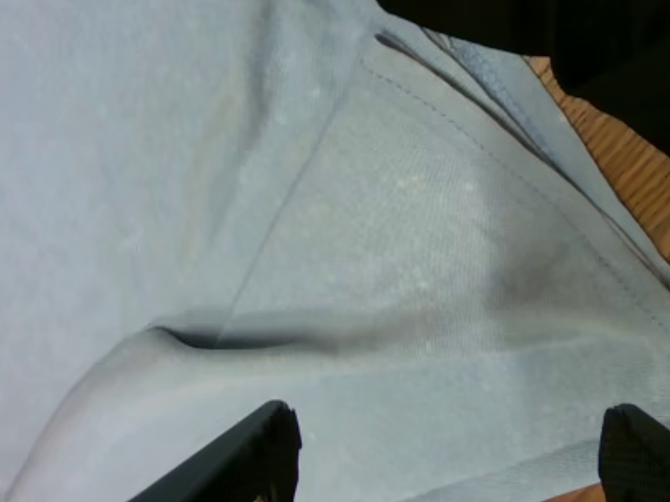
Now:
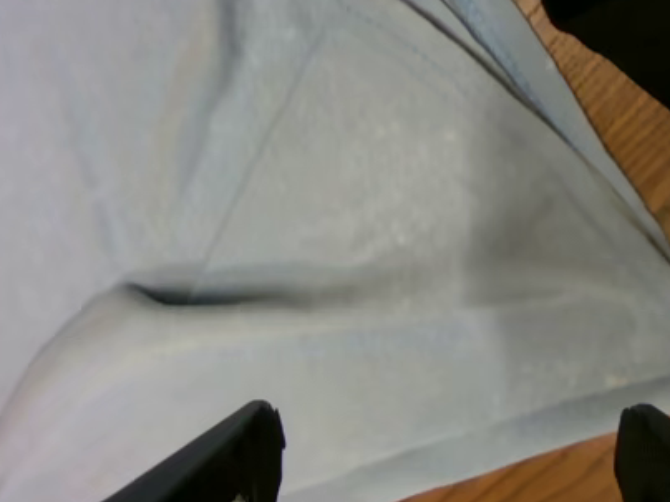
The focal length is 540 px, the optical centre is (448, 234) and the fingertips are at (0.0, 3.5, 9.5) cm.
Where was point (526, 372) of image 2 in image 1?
[547, 412]
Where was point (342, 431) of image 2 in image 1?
[366, 471]
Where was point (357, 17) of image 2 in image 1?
[378, 78]
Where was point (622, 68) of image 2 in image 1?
[630, 126]
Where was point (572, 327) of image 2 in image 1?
[591, 367]
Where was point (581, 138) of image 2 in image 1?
[593, 187]
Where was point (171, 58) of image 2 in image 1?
[202, 117]
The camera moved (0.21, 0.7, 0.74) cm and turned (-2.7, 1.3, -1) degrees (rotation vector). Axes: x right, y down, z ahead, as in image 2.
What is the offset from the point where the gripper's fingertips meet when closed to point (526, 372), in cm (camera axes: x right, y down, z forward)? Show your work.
In image 1: (547, 412)
Lens distortion: small
Without the rotation = (547, 412) rotated by (2.7, -1.3, 1) degrees = (530, 385)
Shift in y = 385 - 372 = 13 px
Pixels from centre = 385 - 234 = 151 px
Depth = (focal length * move down - pixels from centre * move ahead) / shift = (540 * 0.7 - 151 * 0.74) / 13 = (378 - 111.74) / 13 = 266.26 / 13 = 20.5 cm
Right of the camera = (x - centre x) * depth / focal length = (526 - 448) * 20.5 / 540 = 3.0 cm
Down from the camera = (y - centre y) * depth / focal length = (372 - 234) * 20.5 / 540 = 5.2 cm
Offset = (right, down, depth) - fingertips = (3.0, 5.2, 20.5) - (0.0, 3.5, 9.5) = (3.0, 1.7, 11.0) cm
Between the fingers? no
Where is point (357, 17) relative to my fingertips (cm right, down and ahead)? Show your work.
In image 1: (378, 78)
Lens distortion: small
Without the rotation = (378, 78) rotated by (2.7, -1.3, 1) degrees = (367, 48)
Shift in y = 48 - 17 = 31 px
Pixels from centre = 48 - 234 = -186 px
Depth = (focal length * move down - pixels from centre * move ahead) / shift = (540 * 0.7 - (-186) * 0.74) / 31 = (378 - (-137.64)) / 31 = 515.64 / 31 = 16.6 cm
Right of the camera = (x - centre x) * depth / focal length = (357 - 448) * 16.6 / 540 = -2.8 cm
Down from the camera = (y - centre y) * depth / focal length = (17 - 234) * 16.6 / 540 = -6.7 cm
Offset = (right, down, depth) - fingertips = (-2.8, -6.7, 16.6) - (0.0, 3.5, 9.5) = (-2.8, -10.2, 7.1) cm
Between the fingers? no
